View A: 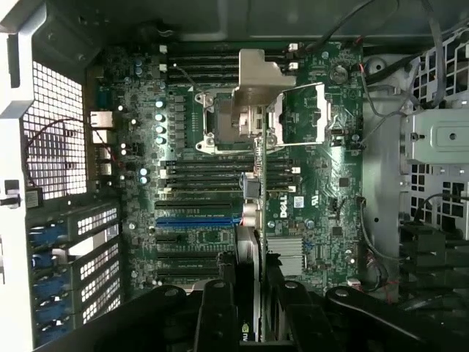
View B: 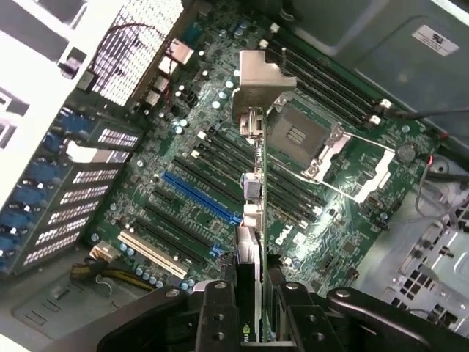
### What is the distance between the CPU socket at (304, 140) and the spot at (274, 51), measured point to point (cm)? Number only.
10.3

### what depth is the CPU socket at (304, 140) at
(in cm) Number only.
32.0

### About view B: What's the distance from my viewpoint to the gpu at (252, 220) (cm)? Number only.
15.3

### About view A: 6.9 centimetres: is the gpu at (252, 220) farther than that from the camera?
yes

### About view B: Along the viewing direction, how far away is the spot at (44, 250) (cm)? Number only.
25.8

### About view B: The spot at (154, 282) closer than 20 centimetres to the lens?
no

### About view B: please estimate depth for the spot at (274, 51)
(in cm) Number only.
31.5

